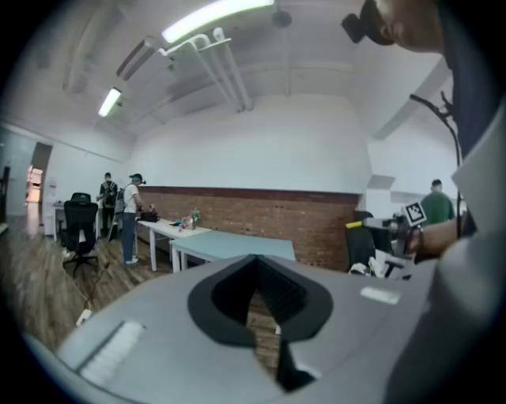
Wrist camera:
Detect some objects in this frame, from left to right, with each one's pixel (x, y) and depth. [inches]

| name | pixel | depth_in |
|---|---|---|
| black bag | [152, 217] | 70.0 |
| green bottle | [195, 215] | 72.3 |

